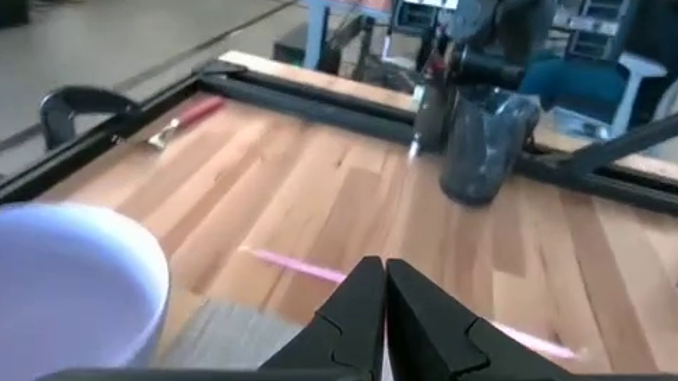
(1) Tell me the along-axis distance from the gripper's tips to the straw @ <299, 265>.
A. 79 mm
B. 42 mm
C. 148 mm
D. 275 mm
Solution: D.
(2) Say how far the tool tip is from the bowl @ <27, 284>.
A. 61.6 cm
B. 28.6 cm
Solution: B.
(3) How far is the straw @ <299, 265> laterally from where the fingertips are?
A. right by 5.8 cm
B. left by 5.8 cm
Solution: B.
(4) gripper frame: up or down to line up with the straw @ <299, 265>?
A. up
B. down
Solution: B.
